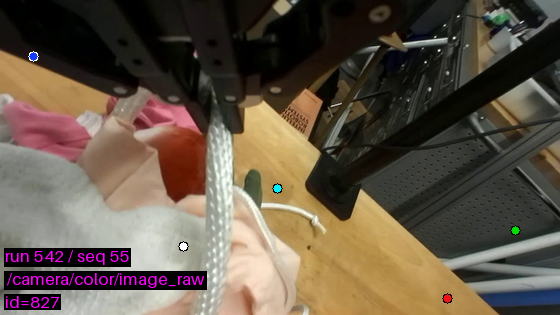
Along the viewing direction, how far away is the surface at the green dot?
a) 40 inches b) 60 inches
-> a) 40 inches
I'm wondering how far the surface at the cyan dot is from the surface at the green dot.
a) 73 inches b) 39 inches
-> b) 39 inches
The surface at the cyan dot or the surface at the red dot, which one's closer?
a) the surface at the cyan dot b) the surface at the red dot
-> a) the surface at the cyan dot
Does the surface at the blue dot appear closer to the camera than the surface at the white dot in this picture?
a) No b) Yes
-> b) Yes
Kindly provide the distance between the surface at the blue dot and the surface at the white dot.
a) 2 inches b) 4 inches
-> b) 4 inches
